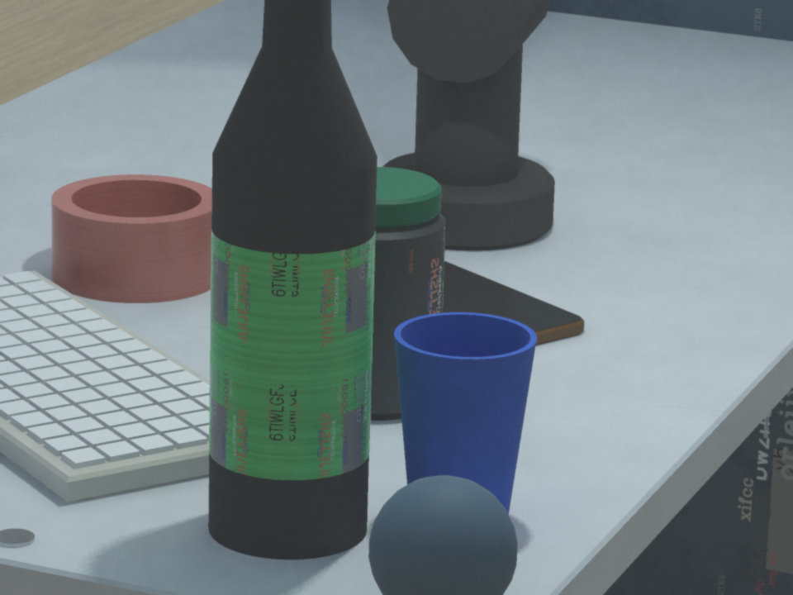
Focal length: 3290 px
The depth of pixel [294, 130] is 1.48 m.
The distance between the lens and the coin near [16, 538] is 1.55 m.
Looking through the camera, the cup near [464, 397] is about 1.54 m away.
Straight-line distance, the cup near [464, 397] to the coin near [16, 538]: 0.22 m.
Pixel [493, 437] is at a depth of 1.55 m.
